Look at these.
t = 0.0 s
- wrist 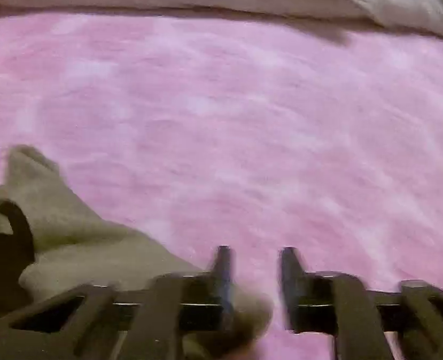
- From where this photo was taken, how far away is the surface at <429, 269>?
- I'd estimate 17 in.
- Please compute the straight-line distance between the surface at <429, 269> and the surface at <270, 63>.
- Best guess: 15 in.
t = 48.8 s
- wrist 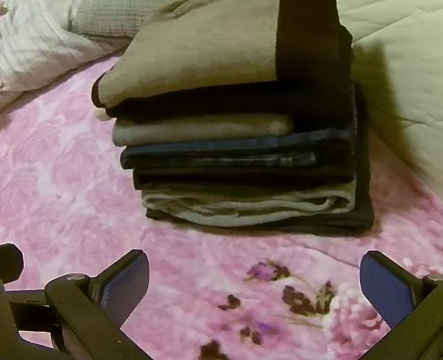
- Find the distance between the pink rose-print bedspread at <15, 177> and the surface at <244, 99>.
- About 22 in.
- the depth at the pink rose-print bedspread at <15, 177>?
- 30 in or so.
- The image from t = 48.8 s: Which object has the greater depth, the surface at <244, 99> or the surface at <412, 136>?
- It's the surface at <412, 136>.
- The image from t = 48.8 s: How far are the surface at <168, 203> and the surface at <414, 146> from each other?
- It's about 15 in.
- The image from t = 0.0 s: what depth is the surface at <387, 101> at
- 24 in.
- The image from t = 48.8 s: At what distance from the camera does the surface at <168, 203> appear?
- 23 in from the camera.
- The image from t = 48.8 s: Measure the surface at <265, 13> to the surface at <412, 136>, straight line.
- They're about 11 in apart.
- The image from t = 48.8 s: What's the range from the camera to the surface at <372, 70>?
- The surface at <372, 70> sits about 23 in away.
